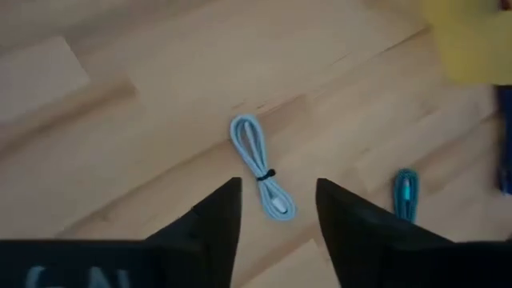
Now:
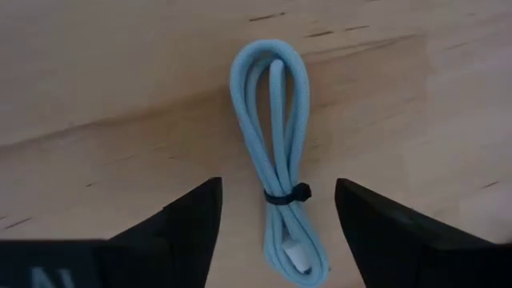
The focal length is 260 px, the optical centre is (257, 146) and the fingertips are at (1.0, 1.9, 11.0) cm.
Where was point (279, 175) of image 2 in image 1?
[260, 167]
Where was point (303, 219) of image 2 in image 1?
[277, 185]
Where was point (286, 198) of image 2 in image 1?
[265, 176]
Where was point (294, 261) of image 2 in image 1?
[278, 207]
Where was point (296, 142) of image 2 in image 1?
[263, 152]
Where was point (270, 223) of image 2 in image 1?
[262, 190]
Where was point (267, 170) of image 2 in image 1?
[254, 166]
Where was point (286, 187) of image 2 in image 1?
[264, 172]
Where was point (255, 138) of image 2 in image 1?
[246, 154]
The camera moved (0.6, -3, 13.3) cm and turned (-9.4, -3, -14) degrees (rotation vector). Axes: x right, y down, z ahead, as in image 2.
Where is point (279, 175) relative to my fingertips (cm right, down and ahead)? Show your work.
Match in image 1: (260, 167)
Lens distortion: small
With the camera's turn undone = (260, 167) rotated by (9.4, 3, 14) degrees = (274, 126)
Parallax in y = 126 − 175 = -49 px
Pixels from centre = 126 − 146 = -20 px
Depth = (focal length × move down − pixels from centre × move ahead) / parallax = (260 × (-3) − (-20) × 13.3) / (-49) = (-780 − (-266)) / (-49) = -514 / (-49) = 10.5 cm
Right of the camera = (x − centre x) × depth / focal length = (279 − 257) × 10.5 / 260 = 0.9 cm
Down from the camera = (y − centre y) × depth / focal length = (175 − 146) × 10.5 / 260 = 1.2 cm
Offset = (right, down, depth) − fingertips = (0.9, 1.2, 10.5) − (1.0, 1.9, 11.0) = (-0.1, -0.7, -0.5) cm
Between the fingers? yes
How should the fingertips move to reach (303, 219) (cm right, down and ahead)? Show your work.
Match in image 1: (277, 185)
Lens distortion: small
With the camera's turn undone = (277, 185) rotated by (9.4, 3, 14) degrees = (286, 148)
Parallax in y = 148 − 219 = -71 px
Pixels from centre = 148 − 146 = 2 px
Depth = (focal length × move down − pixels from centre × move ahead) / parallax = (260 × (-3) − 2 × 13.3) / (-71) = (-780 − 26.6) / (-71) = -806.6 / (-71) = 11.4 cm
Right of the camera = (x − centre x) × depth / focal length = (303 − 257) × 11.4 / 260 = 2.0 cm
Down from the camera = (y − centre y) × depth / focal length = (219 − 146) × 11.4 / 260 = 3.2 cm
Offset = (right, down, depth) − fingertips = (2.0, 3.2, 11.4) − (1.0, 1.9, 11.0) = (1.0, 1.3, 0.4) cm
Between the fingers? maybe
